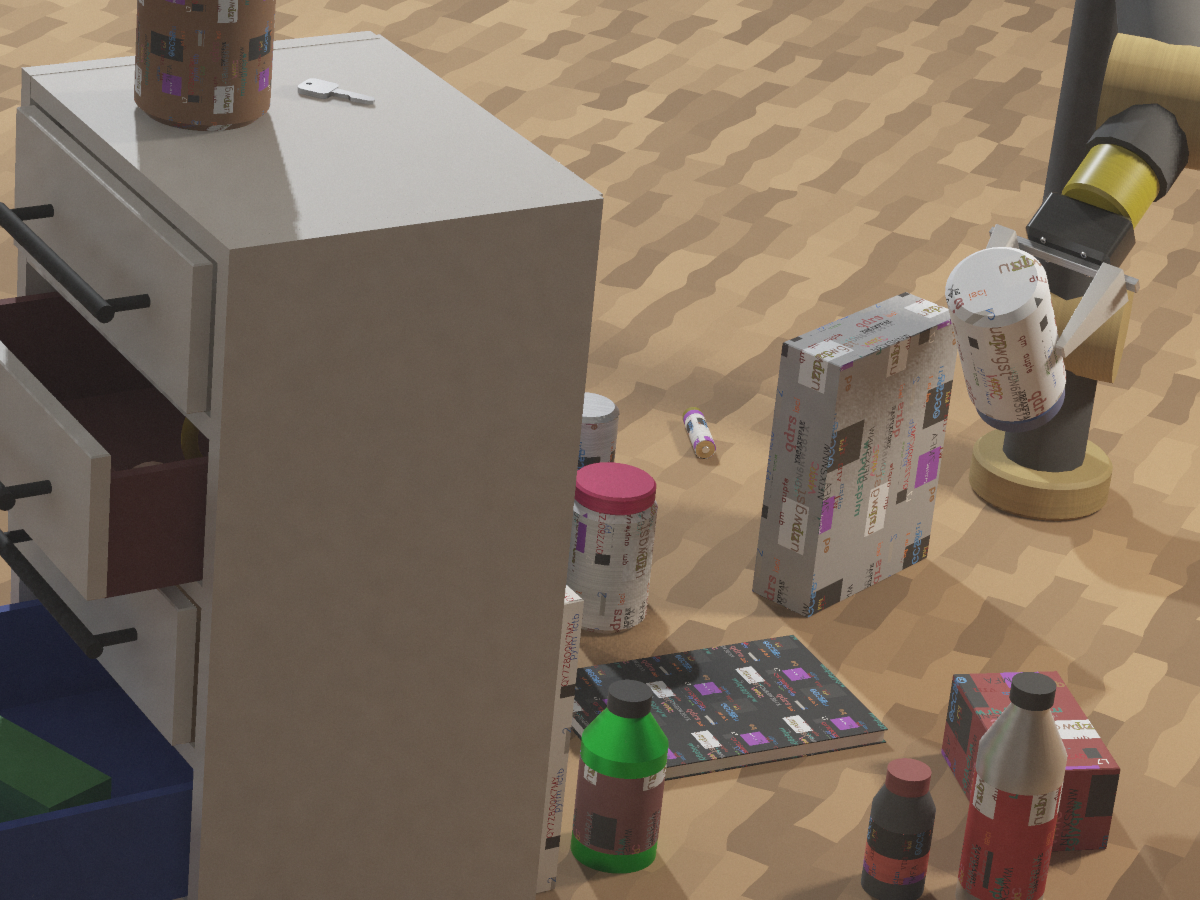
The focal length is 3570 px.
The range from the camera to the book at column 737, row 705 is 2.6 meters.
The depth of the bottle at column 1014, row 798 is 2.4 meters.
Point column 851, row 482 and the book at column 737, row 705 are 0.2 meters apart.
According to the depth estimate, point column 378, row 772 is 2.2 meters from the camera.
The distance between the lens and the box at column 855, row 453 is 2.8 meters.
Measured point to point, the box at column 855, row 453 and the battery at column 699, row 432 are 0.3 meters apart.
